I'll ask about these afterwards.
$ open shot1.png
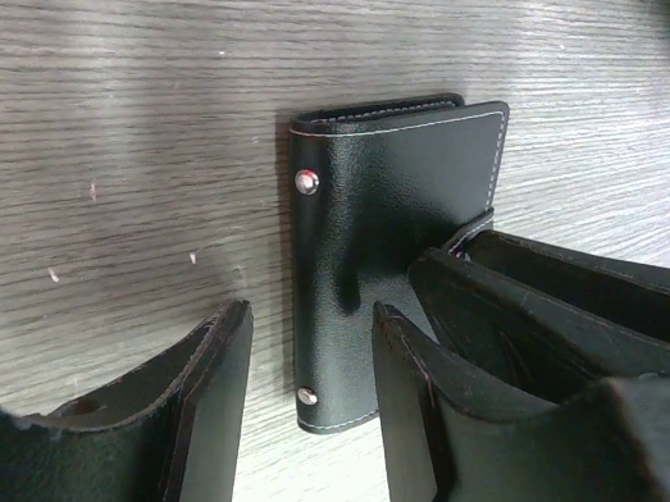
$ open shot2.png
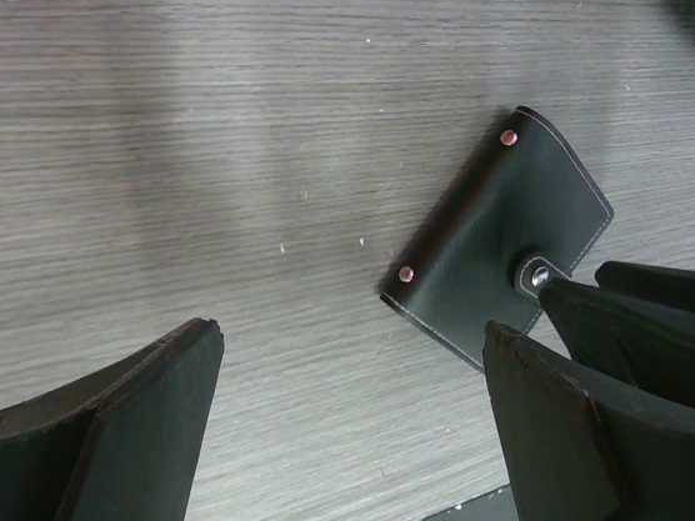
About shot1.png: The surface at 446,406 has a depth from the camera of 7.2 centimetres.
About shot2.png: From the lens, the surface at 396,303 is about 21.4 centimetres away.
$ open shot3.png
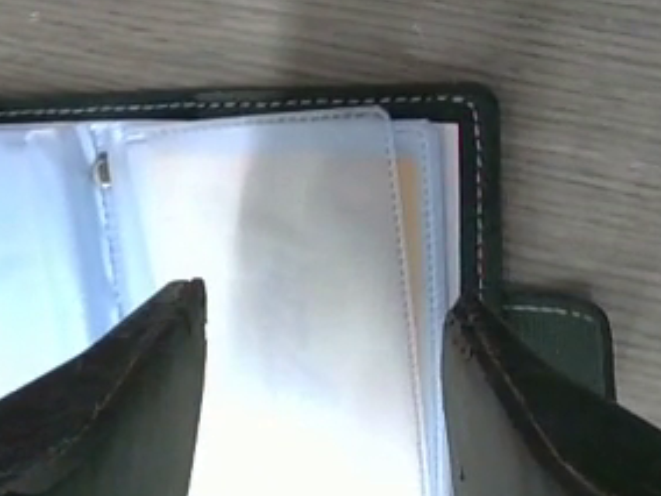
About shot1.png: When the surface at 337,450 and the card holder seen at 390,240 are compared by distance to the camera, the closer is the card holder seen at 390,240.
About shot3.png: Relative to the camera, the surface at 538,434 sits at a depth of 8.9 centimetres.
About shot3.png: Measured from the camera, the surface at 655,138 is 15.9 centimetres away.
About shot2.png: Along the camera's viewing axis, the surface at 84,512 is 7.5 centimetres out.
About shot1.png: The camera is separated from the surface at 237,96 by 12.8 centimetres.
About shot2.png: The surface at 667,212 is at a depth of 28.4 centimetres.
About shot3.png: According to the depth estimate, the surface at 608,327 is 17.3 centimetres from the camera.
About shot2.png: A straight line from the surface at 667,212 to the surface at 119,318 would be 29.6 centimetres long.
